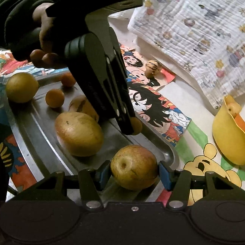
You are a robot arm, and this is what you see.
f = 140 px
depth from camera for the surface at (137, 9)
35.6 centimetres

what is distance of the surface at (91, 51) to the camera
10.3 centimetres

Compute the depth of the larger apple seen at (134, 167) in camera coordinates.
11.6 centimetres

